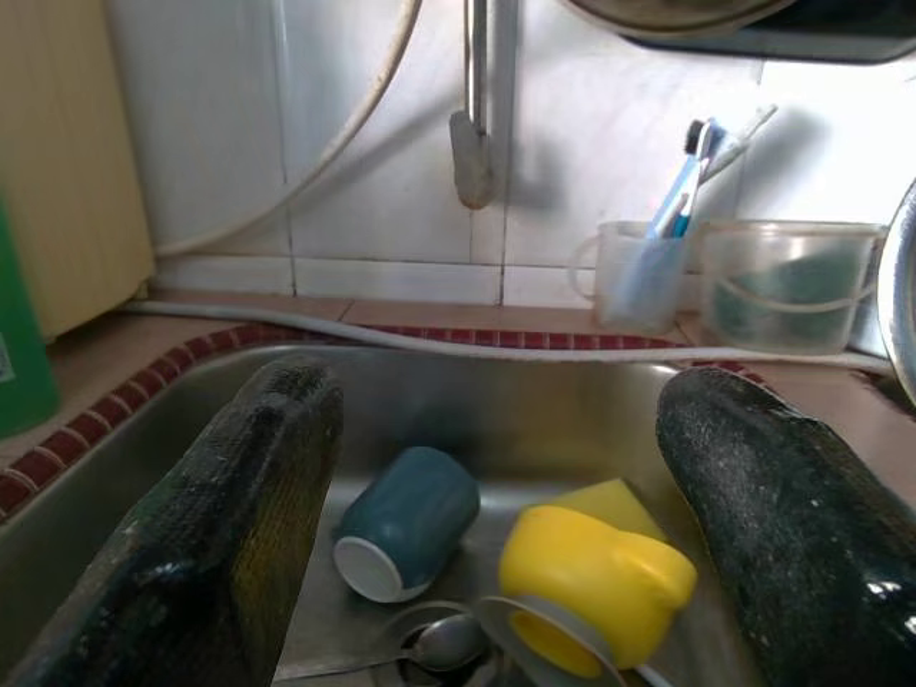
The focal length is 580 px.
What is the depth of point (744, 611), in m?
0.076
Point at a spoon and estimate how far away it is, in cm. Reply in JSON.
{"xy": [428, 647], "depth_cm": 37.4}
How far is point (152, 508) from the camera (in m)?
0.060
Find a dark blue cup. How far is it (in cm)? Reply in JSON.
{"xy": [408, 521], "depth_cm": 38.6}
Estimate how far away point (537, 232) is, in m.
0.492
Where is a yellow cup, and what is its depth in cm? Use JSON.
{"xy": [596, 580], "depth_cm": 31.1}
